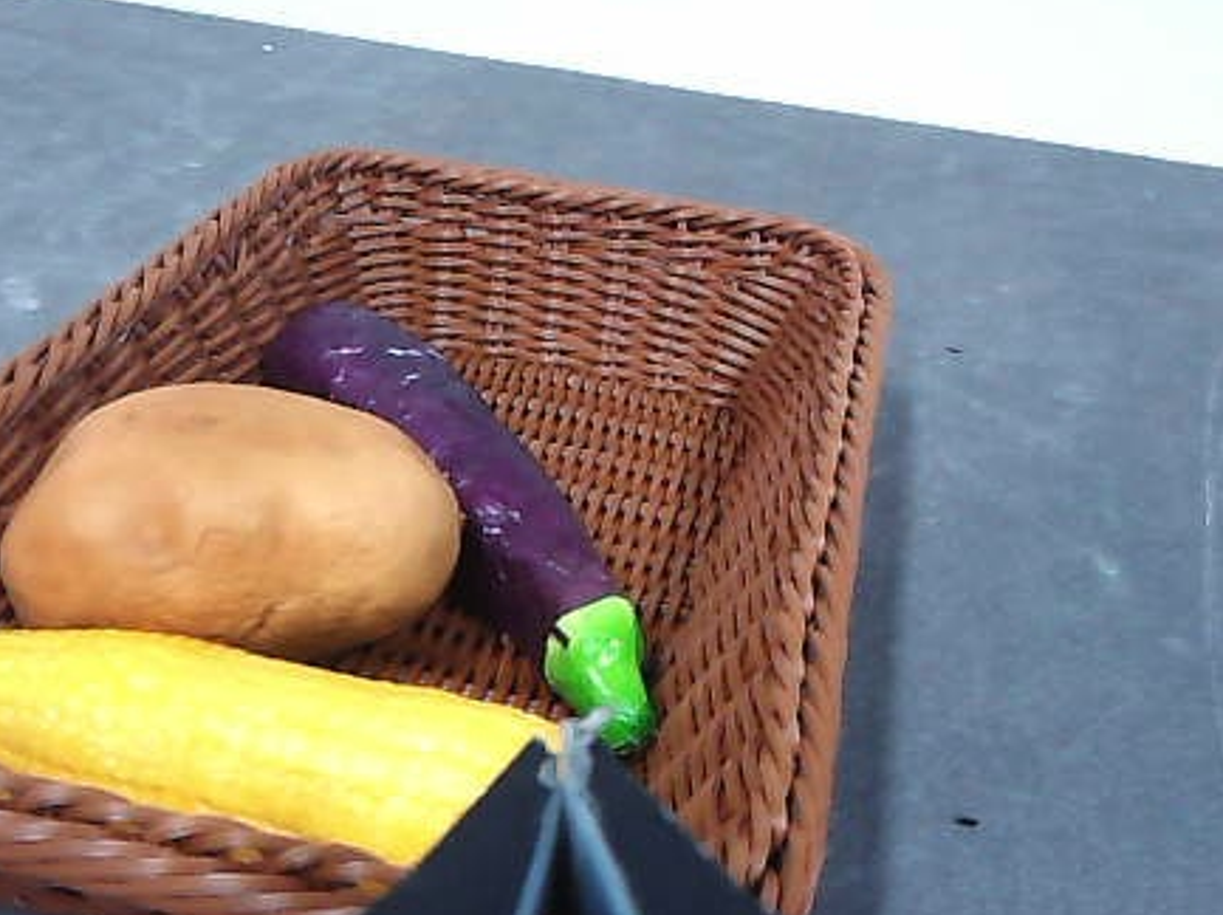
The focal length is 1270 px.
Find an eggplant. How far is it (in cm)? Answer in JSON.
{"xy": [535, 580], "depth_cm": 28.3}
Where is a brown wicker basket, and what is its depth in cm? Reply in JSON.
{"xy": [679, 354], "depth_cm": 40.1}
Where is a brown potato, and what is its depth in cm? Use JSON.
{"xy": [278, 523], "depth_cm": 25.1}
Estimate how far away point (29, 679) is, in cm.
23.1
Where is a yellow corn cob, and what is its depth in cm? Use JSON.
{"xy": [165, 721], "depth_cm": 22.4}
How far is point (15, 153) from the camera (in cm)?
54.5
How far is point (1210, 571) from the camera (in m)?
0.376
